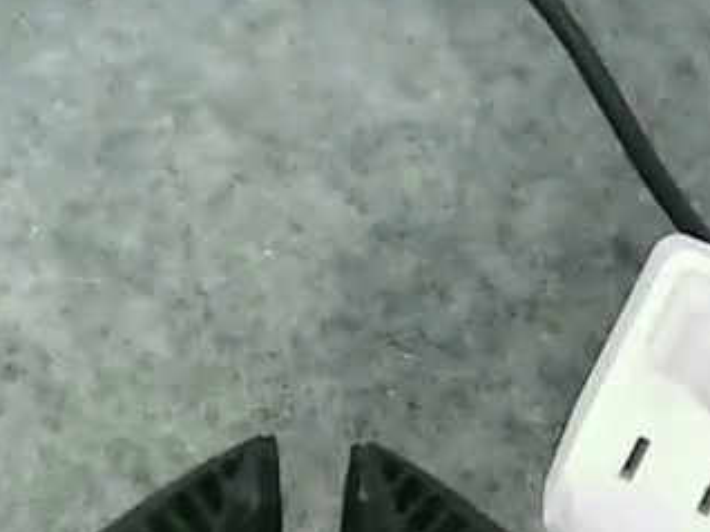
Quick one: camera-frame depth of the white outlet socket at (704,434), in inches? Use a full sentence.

Measured from the camera, the white outlet socket at (704,434) is 6.1 inches away.

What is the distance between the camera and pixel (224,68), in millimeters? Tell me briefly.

Pixel (224,68) lies at roughly 176 millimeters from the camera.

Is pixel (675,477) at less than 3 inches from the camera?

No.

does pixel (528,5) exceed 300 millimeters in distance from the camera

No.

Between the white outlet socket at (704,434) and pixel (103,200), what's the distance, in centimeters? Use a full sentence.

distance from the white outlet socket at (704,434) to pixel (103,200) is roughly 10.5 centimeters

